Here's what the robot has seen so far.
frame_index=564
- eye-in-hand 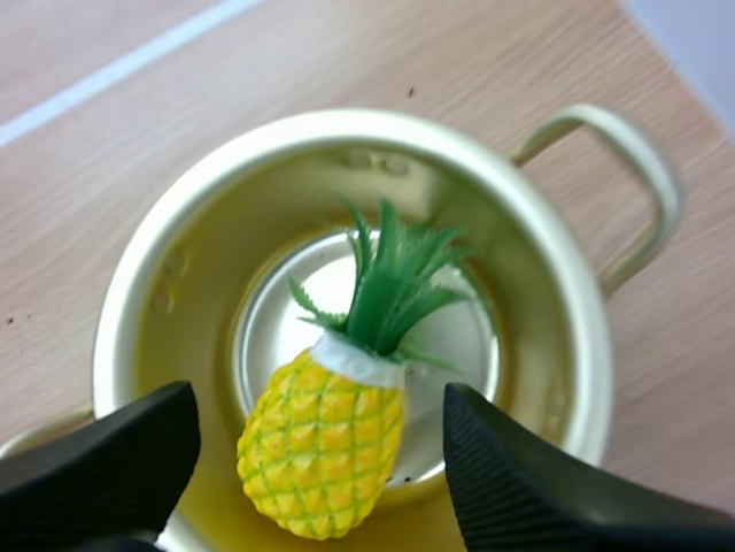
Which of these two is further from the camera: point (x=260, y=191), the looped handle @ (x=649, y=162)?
the looped handle @ (x=649, y=162)

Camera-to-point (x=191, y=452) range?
roughly 110 millimetres

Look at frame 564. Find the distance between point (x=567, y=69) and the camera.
roughly 227 millimetres

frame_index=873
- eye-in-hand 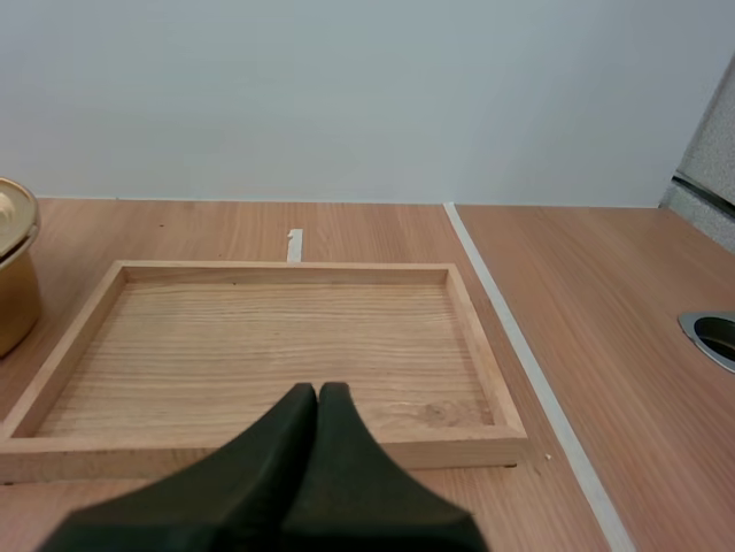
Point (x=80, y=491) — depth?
roughly 215 millimetres

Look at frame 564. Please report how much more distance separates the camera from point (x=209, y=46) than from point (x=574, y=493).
roughly 194 millimetres

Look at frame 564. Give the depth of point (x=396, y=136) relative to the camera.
roughly 151 millimetres

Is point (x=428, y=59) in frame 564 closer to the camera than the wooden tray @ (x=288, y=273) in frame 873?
yes

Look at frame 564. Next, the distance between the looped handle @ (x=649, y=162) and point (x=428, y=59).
roughly 123 millimetres

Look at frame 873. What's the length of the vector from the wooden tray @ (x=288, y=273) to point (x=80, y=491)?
roughly 185 millimetres

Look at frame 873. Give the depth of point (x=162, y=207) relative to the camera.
roughly 449 millimetres

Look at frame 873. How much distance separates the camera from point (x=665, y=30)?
roughly 417 millimetres

